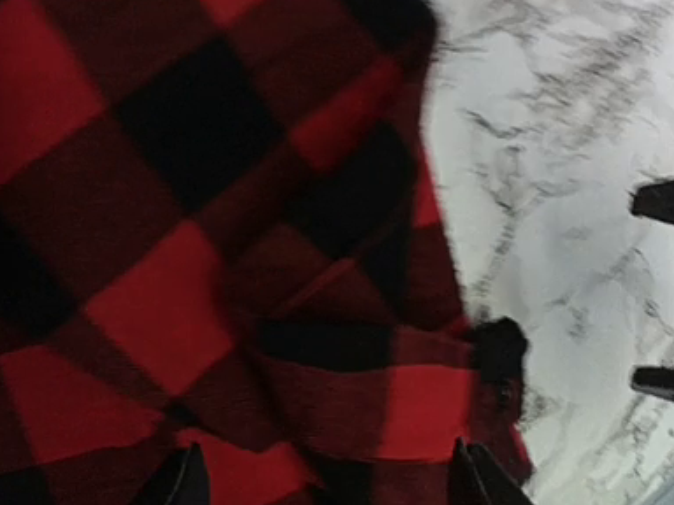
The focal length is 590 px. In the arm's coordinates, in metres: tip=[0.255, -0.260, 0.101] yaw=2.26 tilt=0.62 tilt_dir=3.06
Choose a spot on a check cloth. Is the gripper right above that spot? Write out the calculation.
Check cloth: pixel (67, 88)
Where the gripper would land: (211, 355)
Gap right in the picture ≈ -0.038 m
Gap up in the picture ≈ 0.074 m
Picture right, in the arm's axes = (cos(yaw), sin(yaw)) = (cos(2.26), sin(2.26)) = (-0.636, 0.772)
Picture up, in the arm's axes = (-sin(yaw), cos(yaw)) = (-0.772, -0.636)
Move = gap right · picture right + gap up · picture up = -0.038 · (-0.636, 0.772) + 0.074 · (-0.772, -0.636) = (-0.033, -0.076) m
Target = tip + move = (0.255, -0.260) + (-0.033, -0.076) = (0.222, -0.336) m
Distance to move = √((-0.033)² + (-0.076)²) = 0.083 m
Lined up (within 0.02 m)? 0.083 ≥ 0.02, so no
